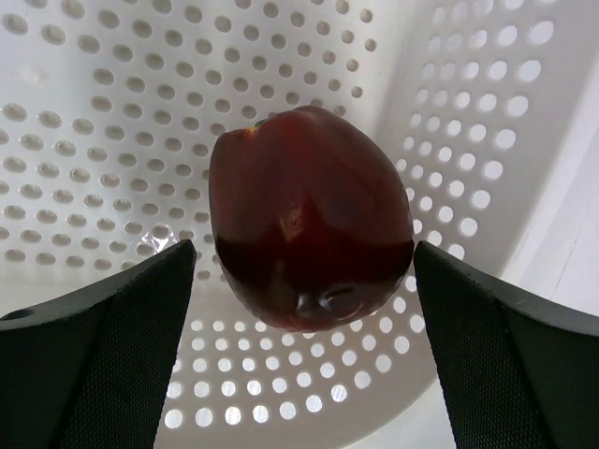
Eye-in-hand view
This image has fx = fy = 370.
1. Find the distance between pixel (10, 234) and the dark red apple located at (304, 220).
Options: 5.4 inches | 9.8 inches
5.4 inches
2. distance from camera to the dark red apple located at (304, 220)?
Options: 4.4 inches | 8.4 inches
4.4 inches
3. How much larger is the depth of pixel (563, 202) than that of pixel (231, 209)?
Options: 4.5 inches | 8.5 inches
4.5 inches
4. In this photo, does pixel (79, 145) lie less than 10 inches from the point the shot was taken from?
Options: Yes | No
Yes
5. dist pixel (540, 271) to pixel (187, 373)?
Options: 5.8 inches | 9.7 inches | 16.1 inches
9.7 inches
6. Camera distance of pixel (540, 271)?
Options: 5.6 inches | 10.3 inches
10.3 inches
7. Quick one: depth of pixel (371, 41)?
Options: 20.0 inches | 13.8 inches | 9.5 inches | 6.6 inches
6.6 inches
